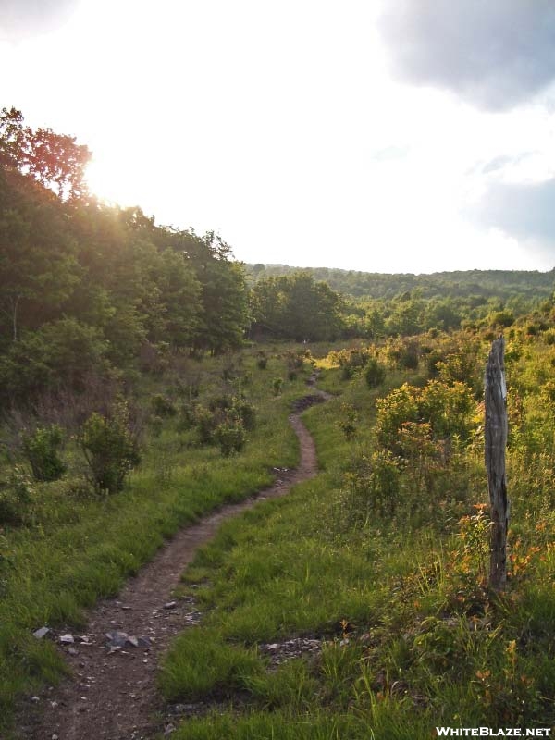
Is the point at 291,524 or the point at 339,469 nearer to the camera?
the point at 291,524

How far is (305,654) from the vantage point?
4637 mm

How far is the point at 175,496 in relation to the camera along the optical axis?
978 cm

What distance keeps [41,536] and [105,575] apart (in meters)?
1.62

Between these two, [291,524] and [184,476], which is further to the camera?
[184,476]

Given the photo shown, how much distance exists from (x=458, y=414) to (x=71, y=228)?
21.7 meters

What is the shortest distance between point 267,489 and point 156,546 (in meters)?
4.28

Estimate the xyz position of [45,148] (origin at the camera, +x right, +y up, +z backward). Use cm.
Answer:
(-1185, 1133, -2388)

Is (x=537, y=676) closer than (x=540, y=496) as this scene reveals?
Yes

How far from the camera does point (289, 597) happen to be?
5.72 m

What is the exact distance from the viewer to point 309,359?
46219mm

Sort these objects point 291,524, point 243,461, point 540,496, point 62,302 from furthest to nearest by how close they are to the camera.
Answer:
1. point 62,302
2. point 243,461
3. point 291,524
4. point 540,496

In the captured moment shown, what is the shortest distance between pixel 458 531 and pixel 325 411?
15.3 metres

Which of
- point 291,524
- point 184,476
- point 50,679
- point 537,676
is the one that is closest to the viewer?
point 537,676

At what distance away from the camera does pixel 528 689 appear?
3.20m

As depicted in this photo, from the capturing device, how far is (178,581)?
6988mm

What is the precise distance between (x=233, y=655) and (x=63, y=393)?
46.5 feet

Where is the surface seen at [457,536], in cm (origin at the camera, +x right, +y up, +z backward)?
(235, -218, -610)

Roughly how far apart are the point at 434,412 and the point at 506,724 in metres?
9.15

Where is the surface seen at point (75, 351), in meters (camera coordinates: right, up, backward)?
(-9.27, 0.83, -21.42)

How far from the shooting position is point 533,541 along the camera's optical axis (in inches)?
219

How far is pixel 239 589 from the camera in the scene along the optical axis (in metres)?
6.25

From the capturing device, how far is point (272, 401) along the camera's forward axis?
24406 millimetres
